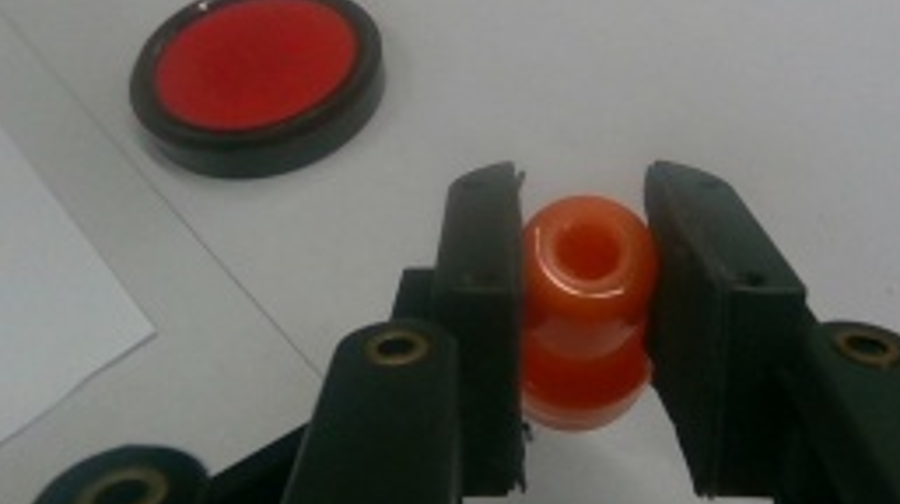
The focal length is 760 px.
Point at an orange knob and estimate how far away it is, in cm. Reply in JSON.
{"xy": [586, 243], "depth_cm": 9.4}
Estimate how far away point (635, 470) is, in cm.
15.0
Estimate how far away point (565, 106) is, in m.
0.214
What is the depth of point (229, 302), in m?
0.177
